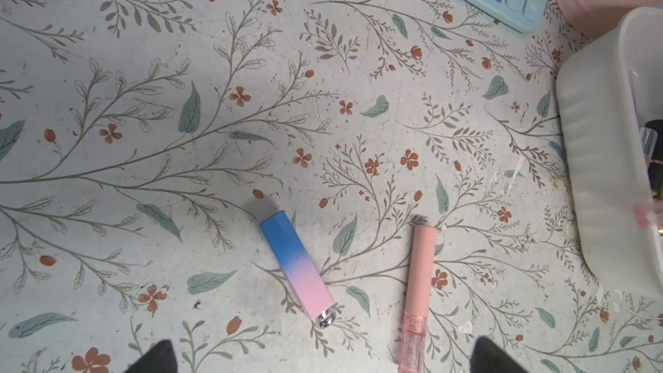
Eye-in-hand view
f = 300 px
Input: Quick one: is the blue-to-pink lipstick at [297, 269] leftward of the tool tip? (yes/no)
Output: yes
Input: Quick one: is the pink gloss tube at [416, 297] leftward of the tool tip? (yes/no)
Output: no
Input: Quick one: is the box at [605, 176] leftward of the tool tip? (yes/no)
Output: no
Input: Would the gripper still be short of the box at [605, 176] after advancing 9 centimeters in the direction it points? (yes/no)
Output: yes
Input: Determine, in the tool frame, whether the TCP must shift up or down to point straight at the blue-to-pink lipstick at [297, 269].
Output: The gripper should go down.
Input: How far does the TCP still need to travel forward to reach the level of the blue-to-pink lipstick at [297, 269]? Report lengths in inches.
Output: Close to 3.5 inches.
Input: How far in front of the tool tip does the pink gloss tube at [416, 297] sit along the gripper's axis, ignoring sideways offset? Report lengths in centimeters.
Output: 10.4 centimeters ahead.
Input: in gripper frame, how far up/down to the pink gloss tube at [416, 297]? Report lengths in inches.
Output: Move the gripper 3.4 inches down.
